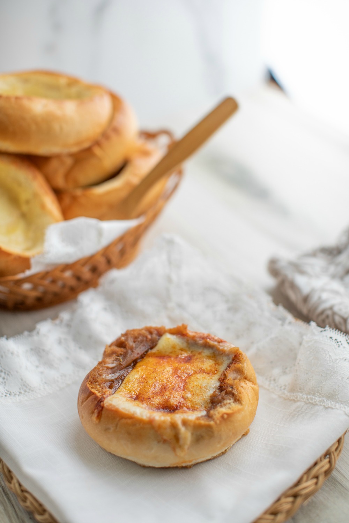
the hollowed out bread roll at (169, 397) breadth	99 millimetres
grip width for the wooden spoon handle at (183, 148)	14 millimetres
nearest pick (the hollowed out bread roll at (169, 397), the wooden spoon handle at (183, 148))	The hollowed out bread roll
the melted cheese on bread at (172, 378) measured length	74 millimetres
